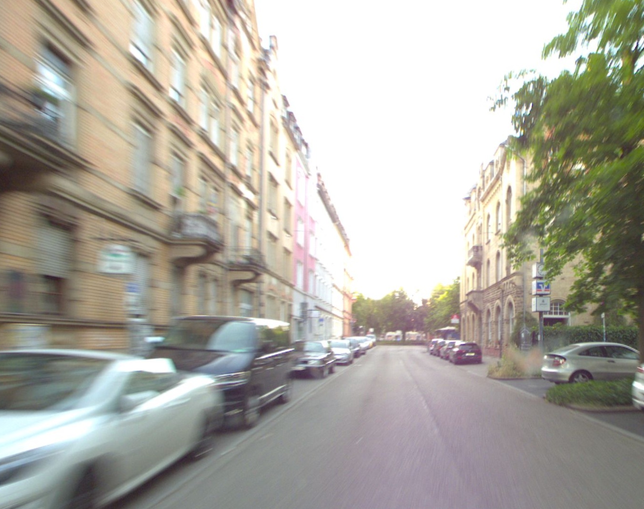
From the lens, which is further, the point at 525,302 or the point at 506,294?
the point at 506,294

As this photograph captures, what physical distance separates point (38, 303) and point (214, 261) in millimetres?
6926

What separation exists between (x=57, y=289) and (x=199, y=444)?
7.54m

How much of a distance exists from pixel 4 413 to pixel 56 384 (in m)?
1.79

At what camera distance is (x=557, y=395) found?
972 centimetres

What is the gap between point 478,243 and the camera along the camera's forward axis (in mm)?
40118

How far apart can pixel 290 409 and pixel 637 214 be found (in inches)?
324

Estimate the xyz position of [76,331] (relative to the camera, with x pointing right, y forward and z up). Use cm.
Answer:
(-544, 1183, -185)

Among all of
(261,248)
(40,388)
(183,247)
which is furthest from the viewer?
(261,248)

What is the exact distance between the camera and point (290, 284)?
33.9 meters

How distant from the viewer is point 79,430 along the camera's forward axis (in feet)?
12.1

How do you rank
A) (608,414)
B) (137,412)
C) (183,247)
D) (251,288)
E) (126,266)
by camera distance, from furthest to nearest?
(251,288) → (183,247) → (126,266) → (608,414) → (137,412)

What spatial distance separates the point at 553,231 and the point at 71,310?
475 inches

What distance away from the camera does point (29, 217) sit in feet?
35.6

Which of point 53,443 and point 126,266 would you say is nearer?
point 53,443

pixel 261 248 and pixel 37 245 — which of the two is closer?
pixel 37 245

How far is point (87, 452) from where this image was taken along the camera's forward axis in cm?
366

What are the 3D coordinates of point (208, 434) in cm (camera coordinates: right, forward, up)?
(-148, 634, -240)

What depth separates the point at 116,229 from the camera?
1375 cm

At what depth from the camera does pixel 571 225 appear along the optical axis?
10.4 m

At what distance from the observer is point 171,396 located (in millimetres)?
5228

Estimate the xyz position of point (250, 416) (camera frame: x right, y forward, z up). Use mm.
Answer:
(-1167, 7867, -2690)

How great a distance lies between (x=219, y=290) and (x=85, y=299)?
8707mm
